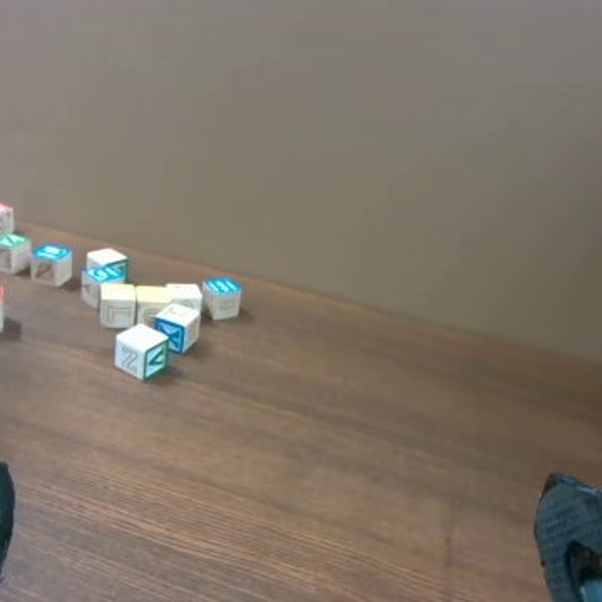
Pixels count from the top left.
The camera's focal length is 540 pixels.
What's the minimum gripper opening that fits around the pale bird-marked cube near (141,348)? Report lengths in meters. About 0.041 m
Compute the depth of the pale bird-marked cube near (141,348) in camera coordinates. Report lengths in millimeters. About 420 mm
